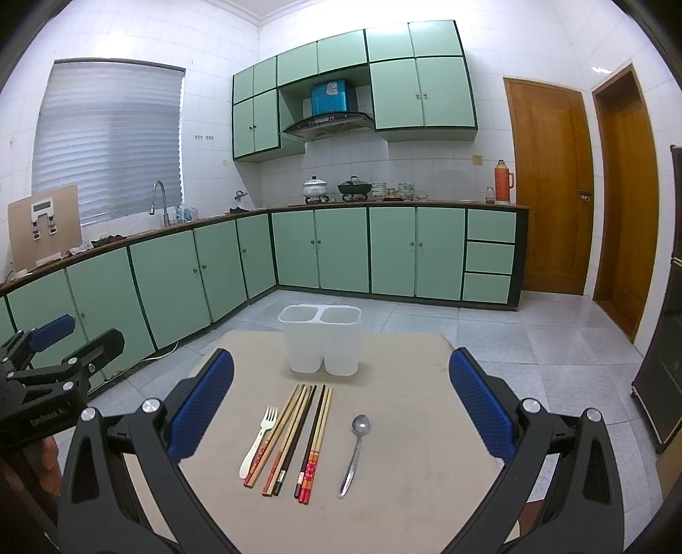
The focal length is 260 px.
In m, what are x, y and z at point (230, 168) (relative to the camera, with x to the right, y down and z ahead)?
(-1.163, -1.158, 2.377)

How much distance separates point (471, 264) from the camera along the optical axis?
67.10 inches

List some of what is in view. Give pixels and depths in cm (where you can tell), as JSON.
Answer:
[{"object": "white fork", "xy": [256, 443], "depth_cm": 31.9}, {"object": "dark cabinet", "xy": [665, 384]}, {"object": "metal spoon", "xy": [354, 454], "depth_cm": 30.8}, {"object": "beige table", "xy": [409, 426], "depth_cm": 34.8}, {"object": "white two-compartment holder", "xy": [322, 344], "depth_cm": 47.2}]

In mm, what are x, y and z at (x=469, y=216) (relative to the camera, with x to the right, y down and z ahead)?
(866, -429, 1611)

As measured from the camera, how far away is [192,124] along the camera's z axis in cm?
181.8

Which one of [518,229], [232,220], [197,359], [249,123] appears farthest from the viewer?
[249,123]

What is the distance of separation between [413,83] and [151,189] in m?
2.202

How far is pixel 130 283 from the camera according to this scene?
113.9 centimetres

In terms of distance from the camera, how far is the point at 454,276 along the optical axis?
1.787 metres

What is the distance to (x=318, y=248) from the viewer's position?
7.131 feet

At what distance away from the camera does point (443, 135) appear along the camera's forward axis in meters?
1.780

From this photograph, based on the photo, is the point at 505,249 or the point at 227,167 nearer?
the point at 505,249

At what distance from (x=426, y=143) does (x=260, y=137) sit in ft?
5.085

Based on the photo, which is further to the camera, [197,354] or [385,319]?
[385,319]

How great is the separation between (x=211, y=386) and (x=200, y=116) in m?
2.726

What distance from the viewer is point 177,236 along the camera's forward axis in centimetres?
140.6

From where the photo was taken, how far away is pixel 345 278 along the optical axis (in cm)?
215.7

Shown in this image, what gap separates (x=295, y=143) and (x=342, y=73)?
2.778 feet
